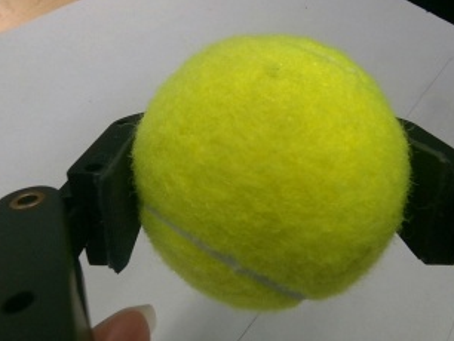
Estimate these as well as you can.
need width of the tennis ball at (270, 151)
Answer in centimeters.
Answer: approx. 6.7 centimeters
